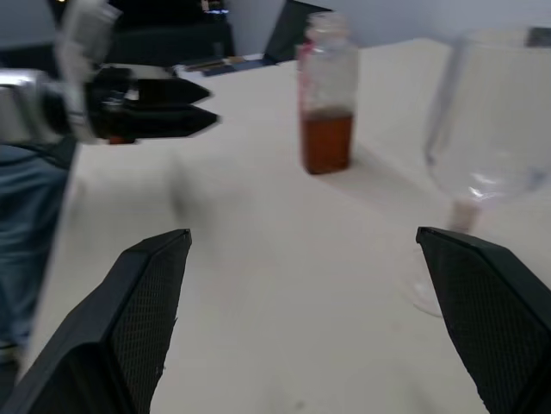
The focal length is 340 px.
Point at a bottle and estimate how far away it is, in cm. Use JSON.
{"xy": [326, 96], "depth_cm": 32.1}
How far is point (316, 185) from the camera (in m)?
0.367
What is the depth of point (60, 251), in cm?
32.0
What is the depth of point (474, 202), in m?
0.184
